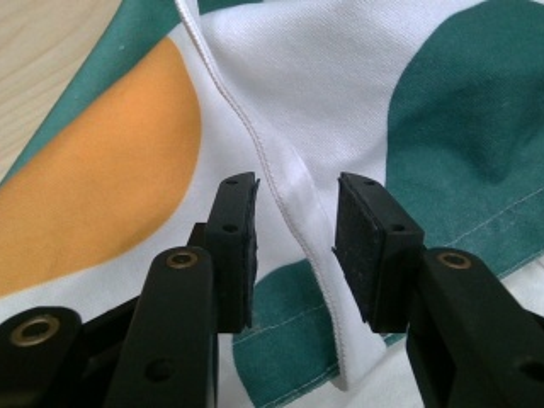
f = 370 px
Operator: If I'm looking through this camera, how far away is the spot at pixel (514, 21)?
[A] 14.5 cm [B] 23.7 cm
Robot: [A]
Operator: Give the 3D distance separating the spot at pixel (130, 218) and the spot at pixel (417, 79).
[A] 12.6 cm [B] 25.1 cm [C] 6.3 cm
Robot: [A]
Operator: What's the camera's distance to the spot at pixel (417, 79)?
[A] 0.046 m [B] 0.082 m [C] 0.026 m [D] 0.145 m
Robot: [D]
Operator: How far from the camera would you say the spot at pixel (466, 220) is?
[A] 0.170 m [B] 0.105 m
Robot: [A]
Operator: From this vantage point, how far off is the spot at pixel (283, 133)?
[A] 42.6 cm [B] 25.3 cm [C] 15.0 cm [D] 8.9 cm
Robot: [C]
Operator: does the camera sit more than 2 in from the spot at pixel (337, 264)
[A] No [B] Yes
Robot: [B]
